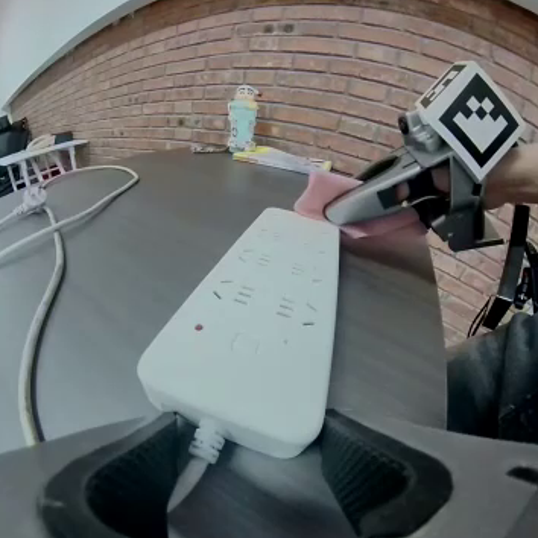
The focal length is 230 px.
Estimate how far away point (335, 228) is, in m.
0.22
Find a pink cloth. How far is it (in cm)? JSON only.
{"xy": [325, 184], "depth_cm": 20.8}
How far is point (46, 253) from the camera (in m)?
0.20
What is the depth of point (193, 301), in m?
0.11
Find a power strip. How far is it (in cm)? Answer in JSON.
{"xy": [240, 360], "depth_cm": 9.5}
